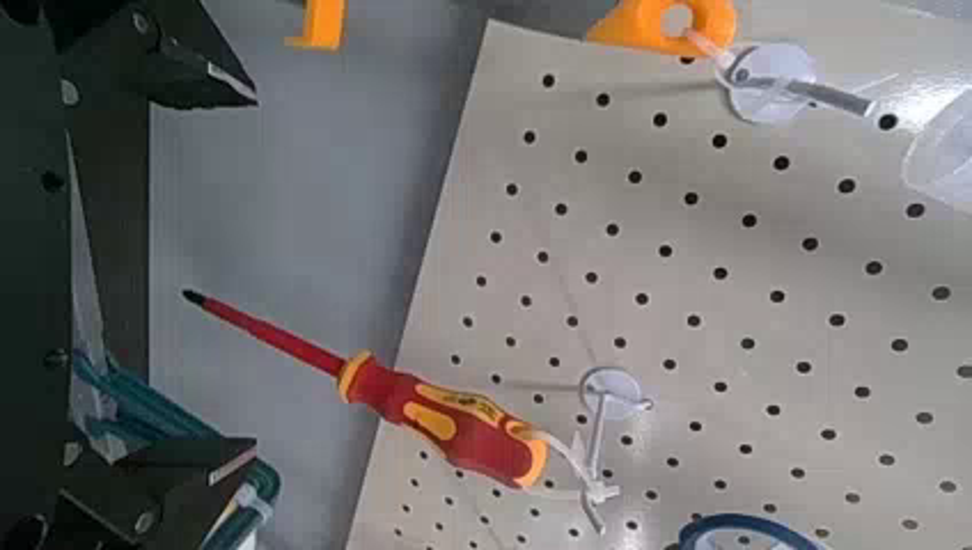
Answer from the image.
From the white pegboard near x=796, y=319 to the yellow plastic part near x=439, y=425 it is 0.18 meters.
